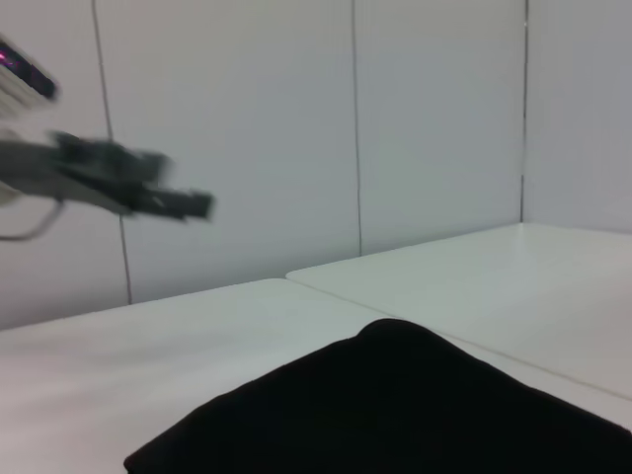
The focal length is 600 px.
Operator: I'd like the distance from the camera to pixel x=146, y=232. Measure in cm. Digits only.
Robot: 84
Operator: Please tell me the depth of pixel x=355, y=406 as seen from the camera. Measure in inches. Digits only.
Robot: 19
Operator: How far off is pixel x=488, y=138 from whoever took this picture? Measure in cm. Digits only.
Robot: 115
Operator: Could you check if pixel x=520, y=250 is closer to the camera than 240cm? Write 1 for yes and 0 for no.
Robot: 1
